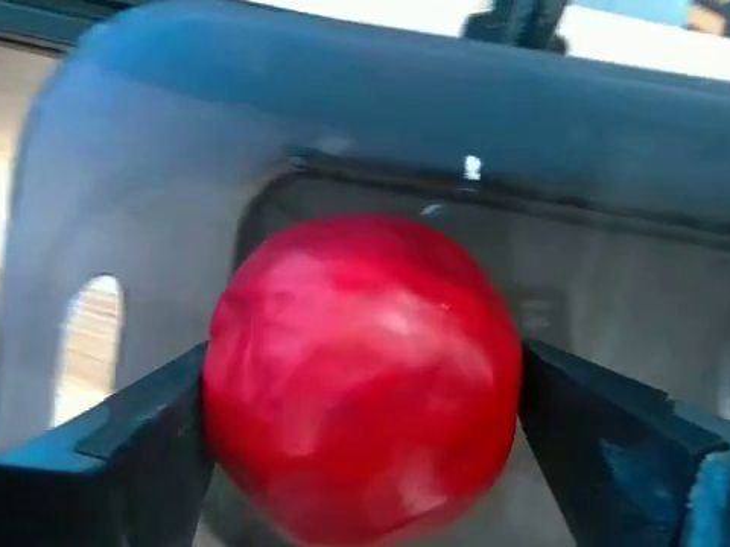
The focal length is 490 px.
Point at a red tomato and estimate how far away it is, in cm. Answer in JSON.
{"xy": [364, 363], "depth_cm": 7.8}
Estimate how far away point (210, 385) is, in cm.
8.4
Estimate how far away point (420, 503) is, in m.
0.080
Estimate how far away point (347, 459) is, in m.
0.078
